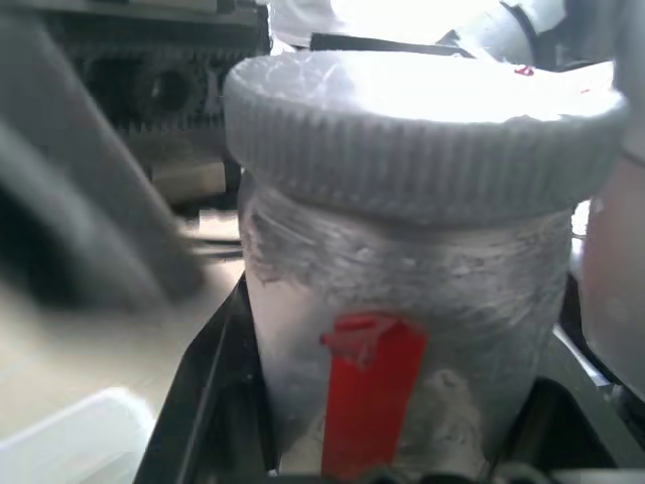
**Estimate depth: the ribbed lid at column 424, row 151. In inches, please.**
1.9 in

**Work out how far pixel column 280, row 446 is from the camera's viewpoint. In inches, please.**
2.6 in

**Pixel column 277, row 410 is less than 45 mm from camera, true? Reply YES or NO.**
NO

